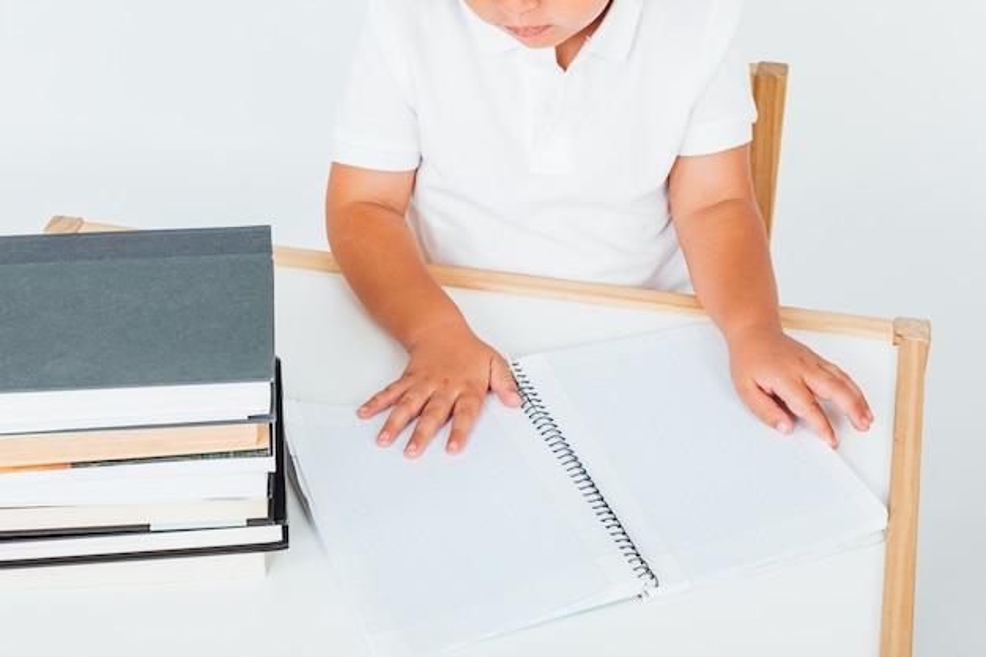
Which of the chair backrest and the blank notebook page located at x=696, y=459 is at the front, depth-wise? Answer: the blank notebook page
From this vantage point, how far off is the spiral wire binding, in m? Answer: 1.73 m
